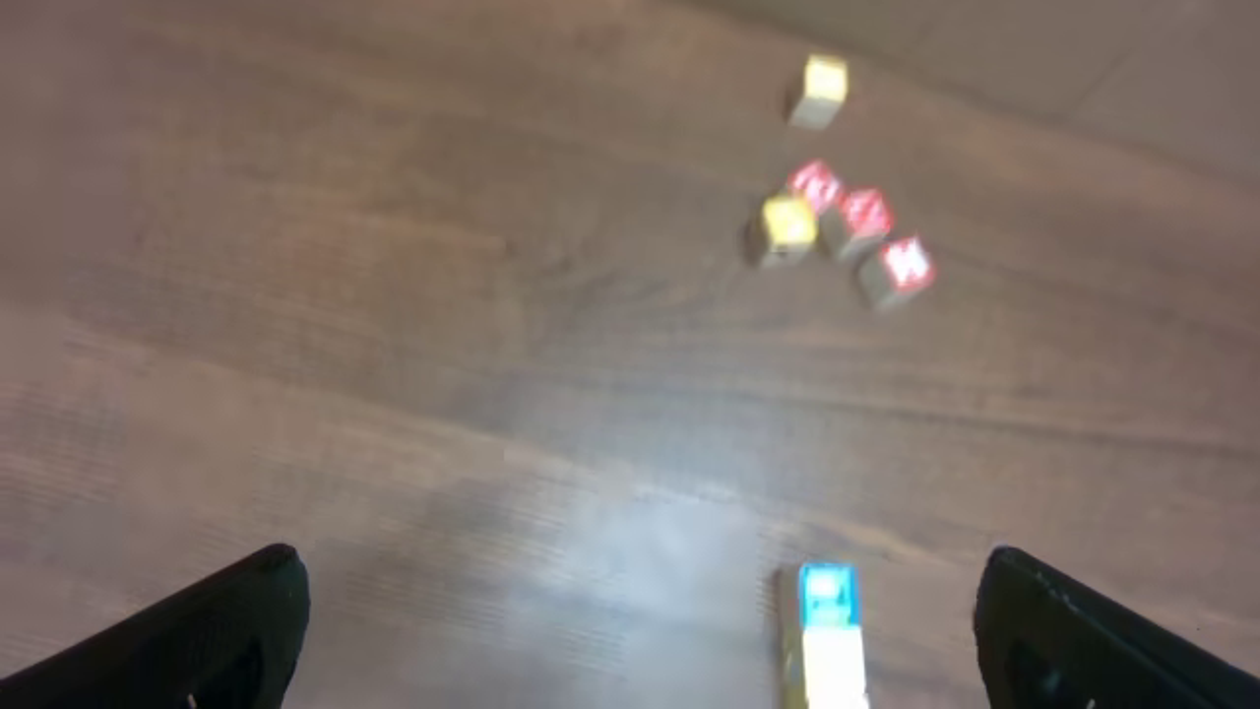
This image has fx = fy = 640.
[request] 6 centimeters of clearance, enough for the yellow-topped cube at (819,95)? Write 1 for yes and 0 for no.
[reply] 1
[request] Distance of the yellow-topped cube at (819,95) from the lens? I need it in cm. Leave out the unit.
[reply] 44.4
